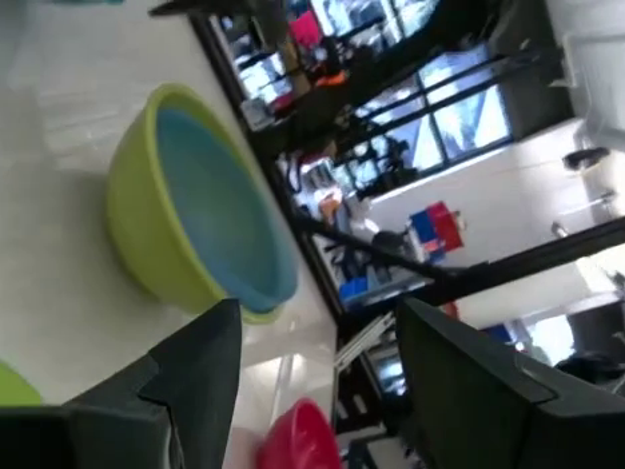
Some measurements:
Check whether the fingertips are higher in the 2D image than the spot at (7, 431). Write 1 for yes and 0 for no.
1.
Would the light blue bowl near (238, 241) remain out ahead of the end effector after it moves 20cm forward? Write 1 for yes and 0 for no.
1
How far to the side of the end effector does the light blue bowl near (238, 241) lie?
Relative to the jaws, the side-to-side position of the light blue bowl near (238, 241) is 4.8cm left.
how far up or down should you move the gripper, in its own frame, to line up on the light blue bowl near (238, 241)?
The TCP, moving up or down in the gripper's frame to center on the light blue bowl near (238, 241), needs to go 7.6cm down.
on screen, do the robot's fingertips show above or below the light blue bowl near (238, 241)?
The robot's fingertips appear below the light blue bowl near (238, 241) in the picture.
